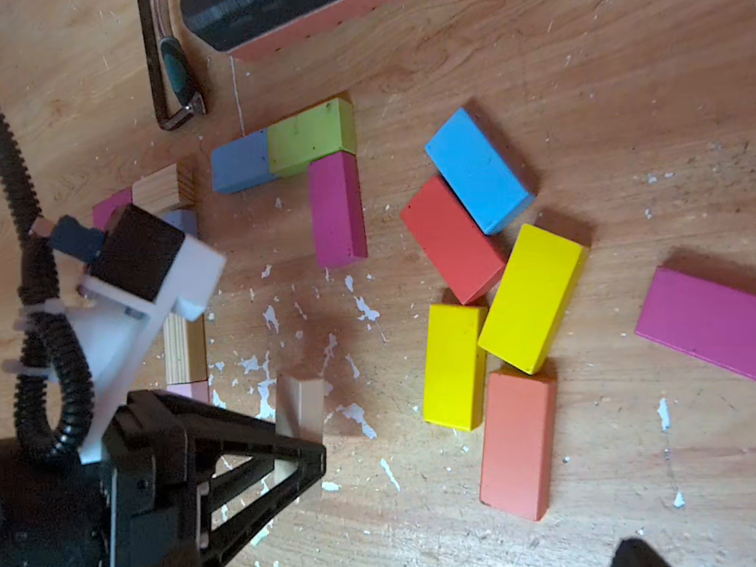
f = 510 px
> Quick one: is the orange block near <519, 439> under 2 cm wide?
No.
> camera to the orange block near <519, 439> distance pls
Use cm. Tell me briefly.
I'd say 23.9 cm.
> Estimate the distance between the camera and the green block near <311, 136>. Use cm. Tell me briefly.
About 31.3 cm.
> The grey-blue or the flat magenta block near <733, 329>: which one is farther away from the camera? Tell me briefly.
The grey-blue lies farther out.
